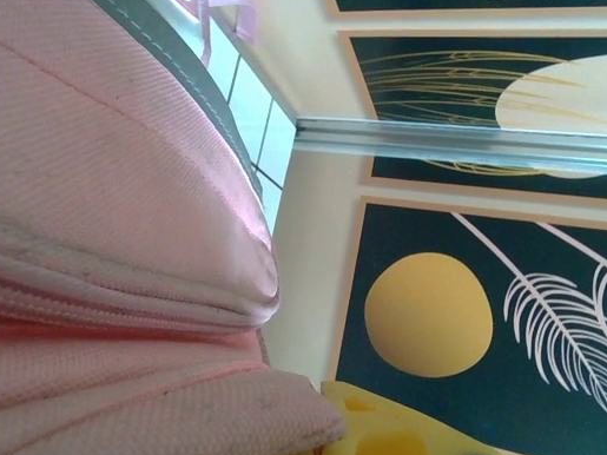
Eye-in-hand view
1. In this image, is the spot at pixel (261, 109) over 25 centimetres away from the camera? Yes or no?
Yes
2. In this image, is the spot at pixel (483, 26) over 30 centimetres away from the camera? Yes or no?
Yes
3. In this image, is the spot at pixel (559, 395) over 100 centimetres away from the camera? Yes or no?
No
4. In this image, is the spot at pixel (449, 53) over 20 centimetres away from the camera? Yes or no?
Yes
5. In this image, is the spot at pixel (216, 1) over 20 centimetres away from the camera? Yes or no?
Yes
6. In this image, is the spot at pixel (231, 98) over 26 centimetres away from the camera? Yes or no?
Yes
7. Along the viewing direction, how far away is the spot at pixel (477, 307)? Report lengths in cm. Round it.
65 centimetres
